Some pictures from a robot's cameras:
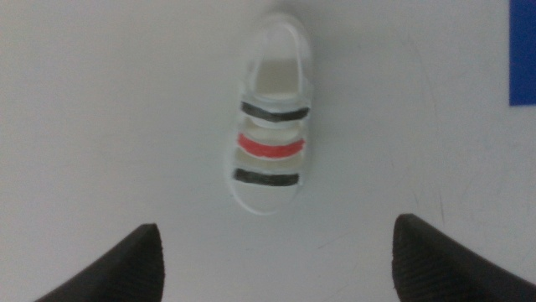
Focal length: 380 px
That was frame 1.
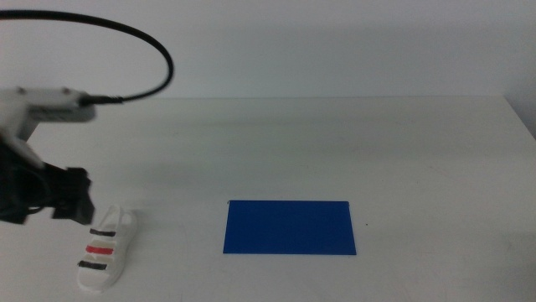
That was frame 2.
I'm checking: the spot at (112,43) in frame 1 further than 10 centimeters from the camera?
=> yep
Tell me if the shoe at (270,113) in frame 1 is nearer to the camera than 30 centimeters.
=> yep
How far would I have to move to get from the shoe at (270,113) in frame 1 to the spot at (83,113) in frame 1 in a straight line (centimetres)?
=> around 13.1 centimeters
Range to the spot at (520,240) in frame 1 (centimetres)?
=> around 27.2 centimeters
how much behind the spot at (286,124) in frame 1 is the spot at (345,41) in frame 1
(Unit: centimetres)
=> around 3.9 centimeters
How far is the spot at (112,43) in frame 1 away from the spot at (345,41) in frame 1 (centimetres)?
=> around 15.3 centimeters
